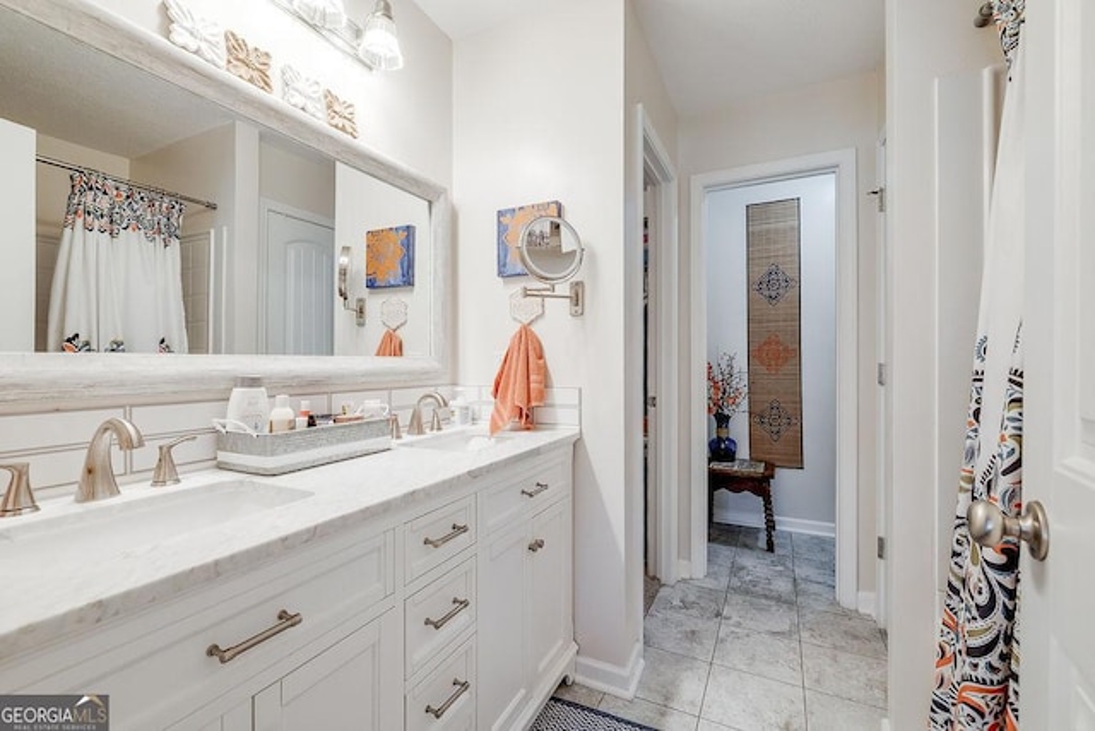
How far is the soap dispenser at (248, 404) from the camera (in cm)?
121.0
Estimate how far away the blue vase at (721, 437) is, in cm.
318.6
